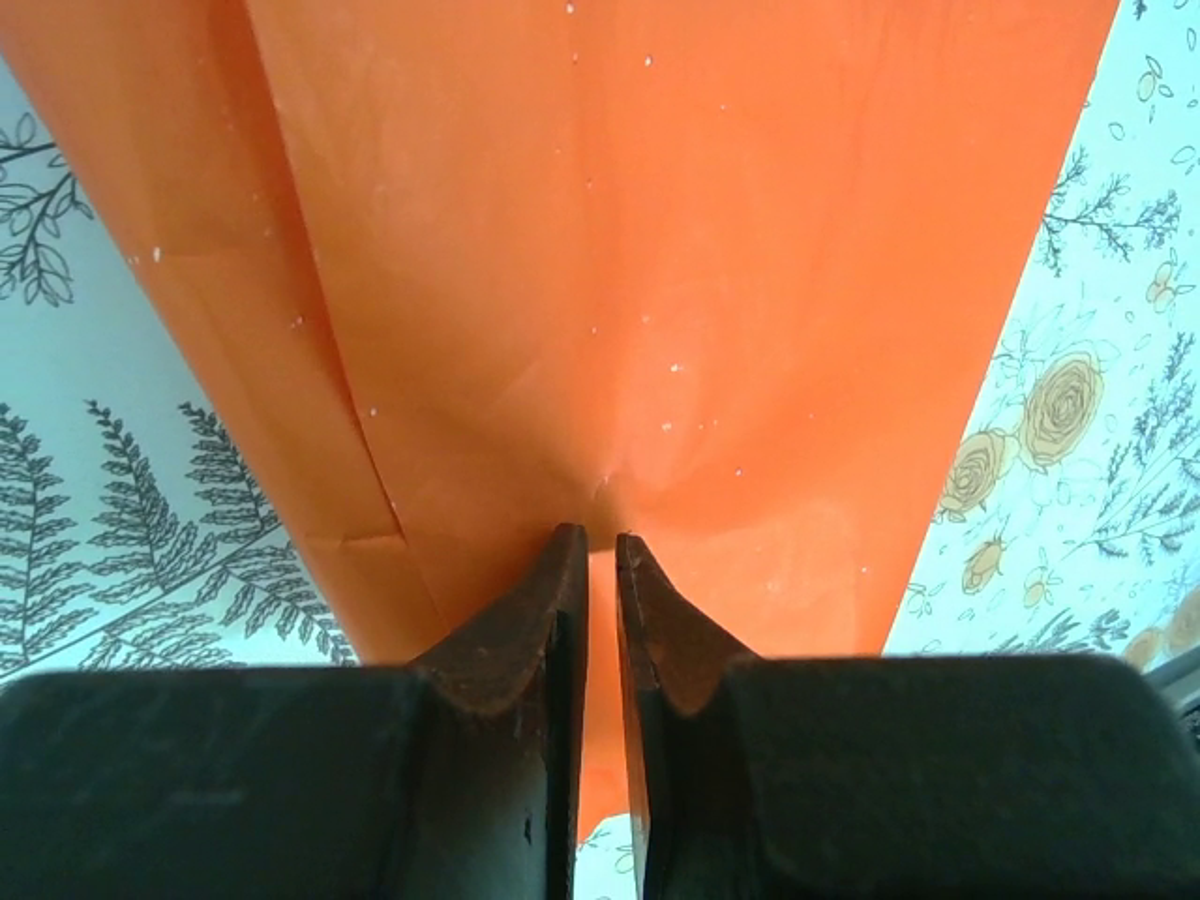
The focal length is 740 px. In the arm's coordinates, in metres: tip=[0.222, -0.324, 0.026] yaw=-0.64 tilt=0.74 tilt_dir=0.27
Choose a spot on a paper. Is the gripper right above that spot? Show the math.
Paper: at (657, 282)
Spot straight below the gripper: (599, 543)
Error right in the picture ≈ 0.013 m
Error up in the picture ≈ 0.052 m
Picture right, in the arm's axes = (cos(yaw), sin(yaw)) = (cos(-0.64), sin(-0.64)) = (0.802, -0.597)
Picture up, in the arm's axes = (-sin(yaw), cos(yaw)) = (0.597, 0.802)
Move = error right · picture right + error up · picture up = 0.013 · (0.802, -0.597) + 0.052 · (0.597, 0.802) = (0.041, 0.034) m
Target = tip + move = (0.222, -0.324) + (0.041, 0.034) = (0.263, -0.290) m
Distance to move = √(0.041² + 0.034²) = 0.053 m
Lined up (within 0.02 m)? 0.053 ≥ 0.02, so no
